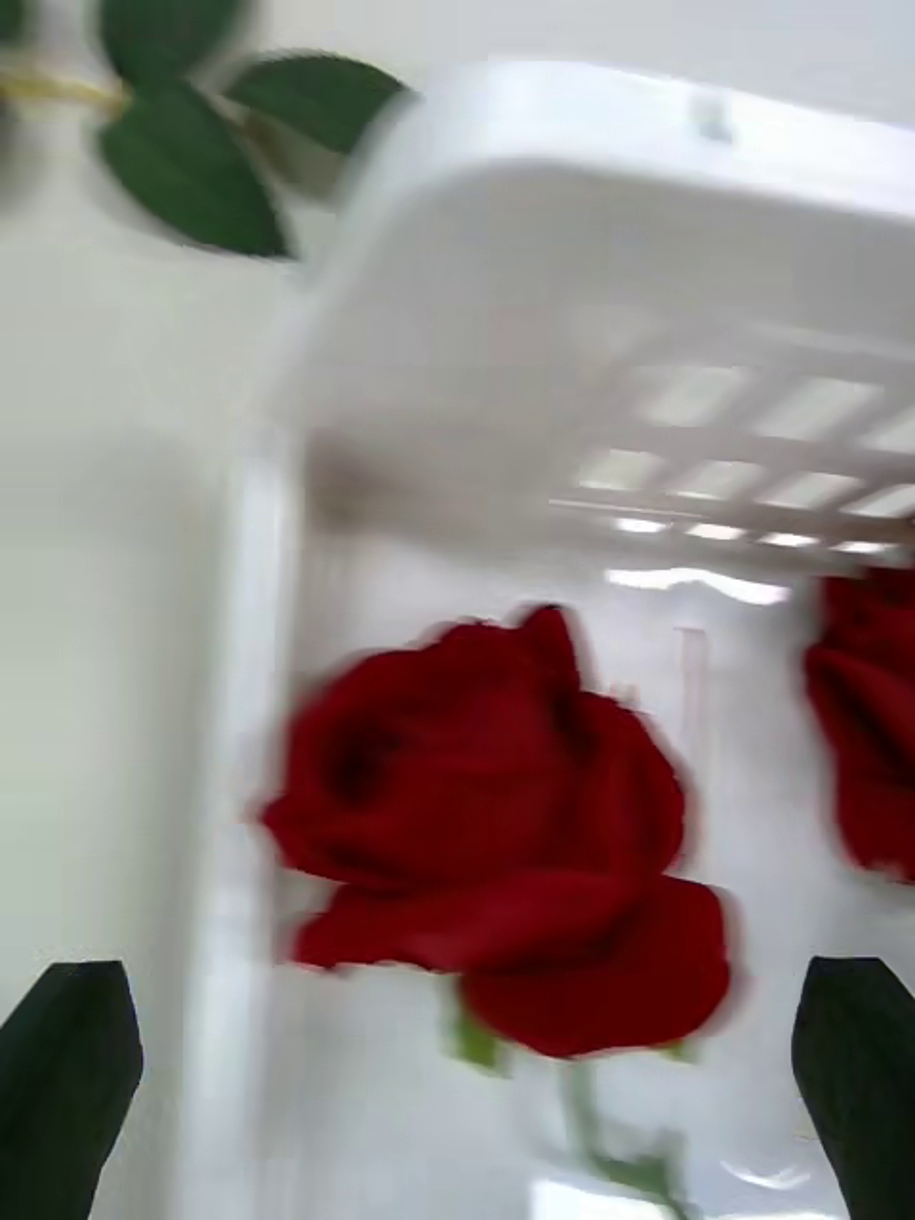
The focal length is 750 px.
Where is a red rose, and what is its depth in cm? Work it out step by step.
Position in the image: (862, 679)
Edge pixels: (860, 576), (860, 862)
Size in pixels = 862 - 576 = 286 px
True size ≈ 7.6 cm
Distance = focal length × true size / size in pixels = 750 × 7.6 / 286 = 19.9 cm
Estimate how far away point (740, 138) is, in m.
0.09
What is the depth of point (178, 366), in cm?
18.8
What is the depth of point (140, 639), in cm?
18.1
